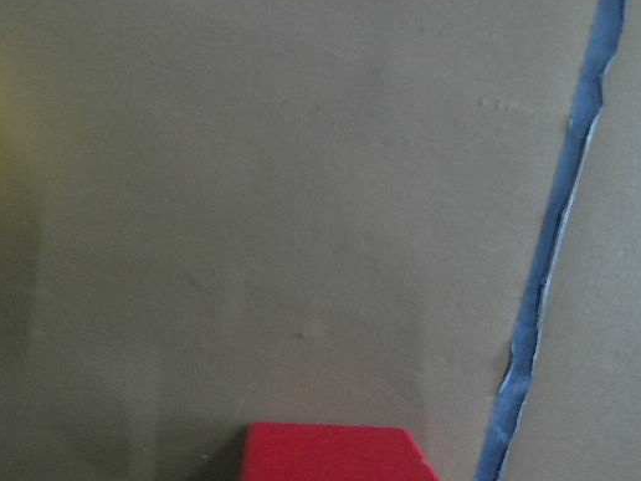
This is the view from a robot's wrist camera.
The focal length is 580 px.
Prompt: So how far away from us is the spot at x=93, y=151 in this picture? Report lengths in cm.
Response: It's about 16.9 centimeters away.

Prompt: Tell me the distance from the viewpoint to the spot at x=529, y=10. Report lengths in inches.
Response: That's 7.0 inches.

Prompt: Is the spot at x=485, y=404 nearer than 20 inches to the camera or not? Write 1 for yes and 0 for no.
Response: 1

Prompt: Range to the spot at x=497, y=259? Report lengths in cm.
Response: Maybe 17.9 centimeters.

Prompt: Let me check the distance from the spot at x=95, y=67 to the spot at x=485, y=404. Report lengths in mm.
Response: Looks like 155 millimeters.

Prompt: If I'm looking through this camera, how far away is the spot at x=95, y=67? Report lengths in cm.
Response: 16.9 centimeters.

